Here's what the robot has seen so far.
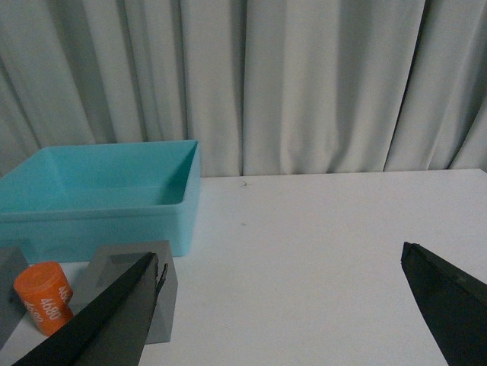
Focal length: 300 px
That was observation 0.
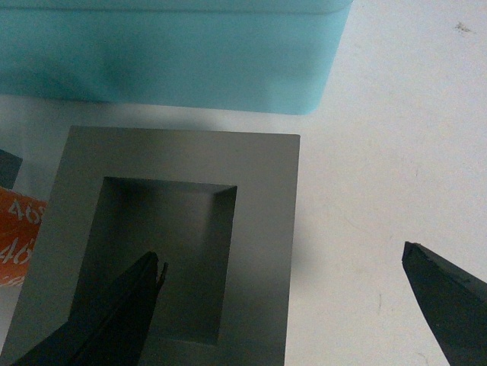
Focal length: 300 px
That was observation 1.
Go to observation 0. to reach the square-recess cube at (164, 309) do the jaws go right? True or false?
false
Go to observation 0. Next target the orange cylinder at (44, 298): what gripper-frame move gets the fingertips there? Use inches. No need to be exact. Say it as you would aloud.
left nine inches, then down eight inches, then forward six inches
